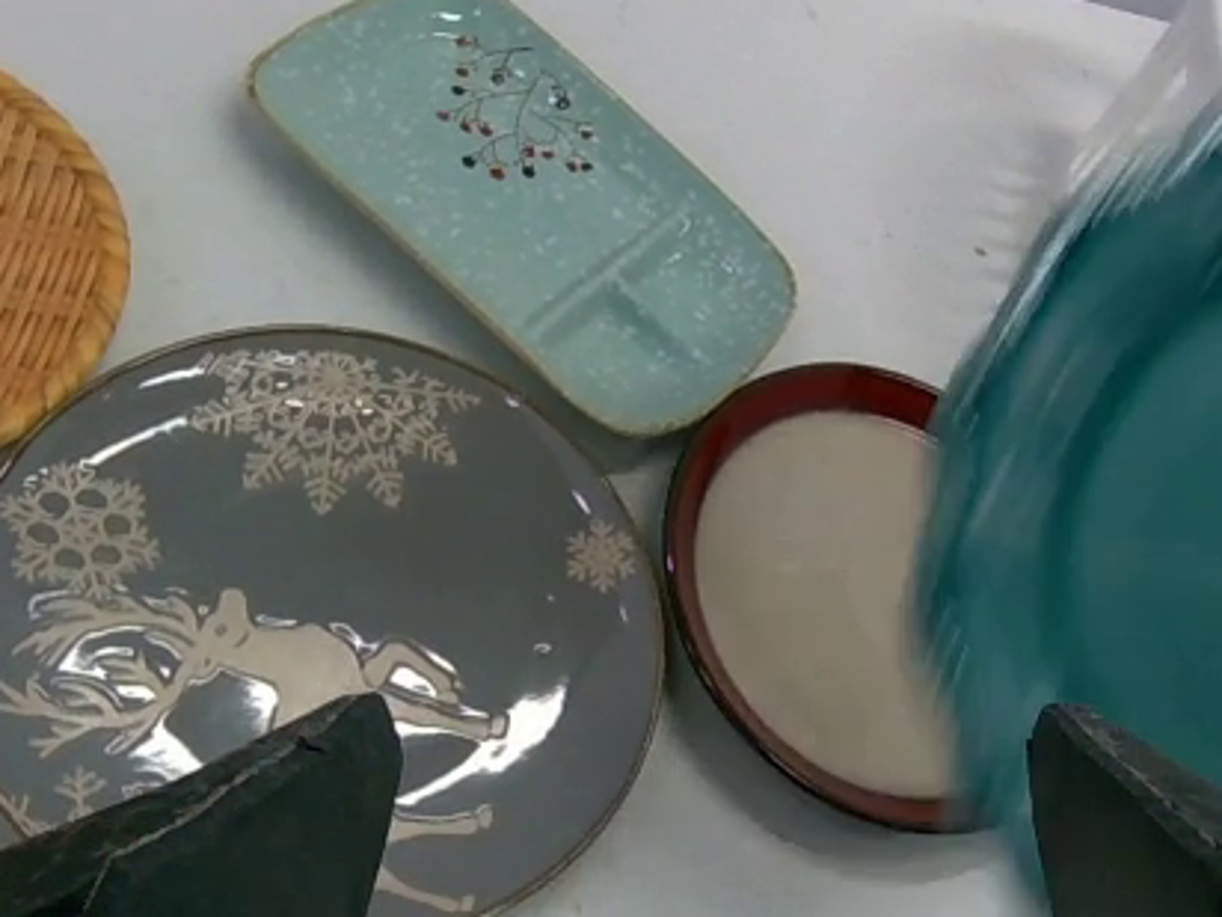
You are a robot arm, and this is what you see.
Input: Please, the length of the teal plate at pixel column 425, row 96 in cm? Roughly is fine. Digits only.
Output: 22
